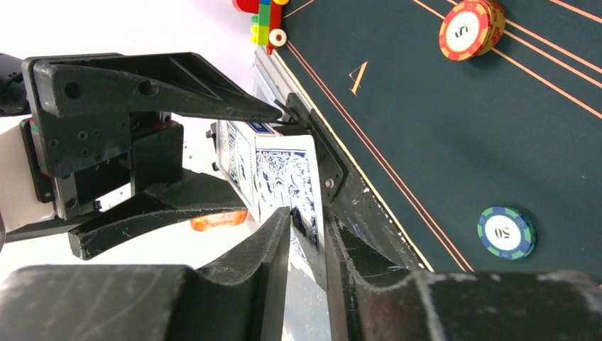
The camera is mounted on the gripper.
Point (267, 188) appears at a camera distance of 6.7 inches.
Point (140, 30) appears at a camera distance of 21.5 inches.
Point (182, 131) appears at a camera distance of 9.3 inches.
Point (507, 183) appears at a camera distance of 9.2 inches.
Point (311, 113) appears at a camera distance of 19.1 inches.
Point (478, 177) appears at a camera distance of 10.0 inches.
